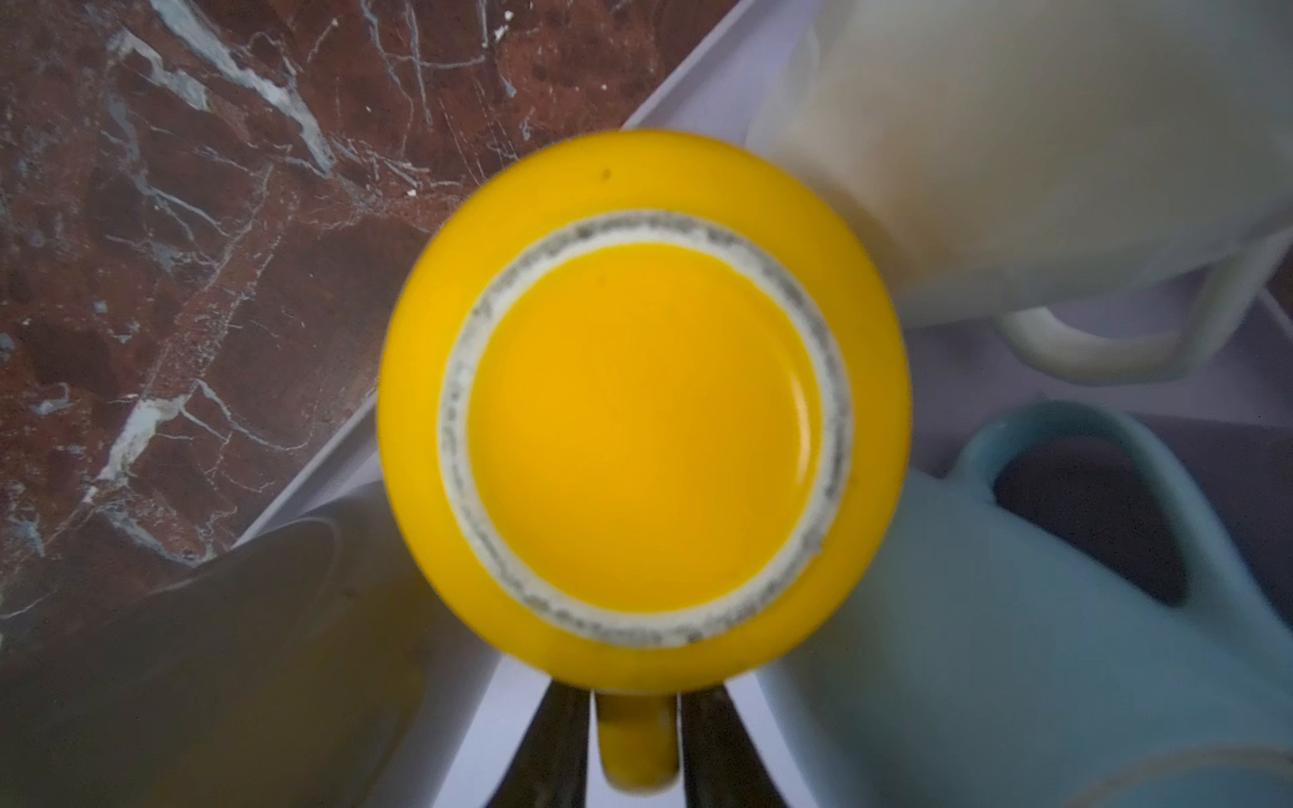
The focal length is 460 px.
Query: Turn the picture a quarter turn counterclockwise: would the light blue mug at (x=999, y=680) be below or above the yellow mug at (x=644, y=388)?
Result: above
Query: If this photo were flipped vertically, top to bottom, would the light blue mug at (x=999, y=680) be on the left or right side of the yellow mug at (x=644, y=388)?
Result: right
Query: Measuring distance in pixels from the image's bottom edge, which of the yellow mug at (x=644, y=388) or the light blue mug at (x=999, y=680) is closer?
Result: the light blue mug
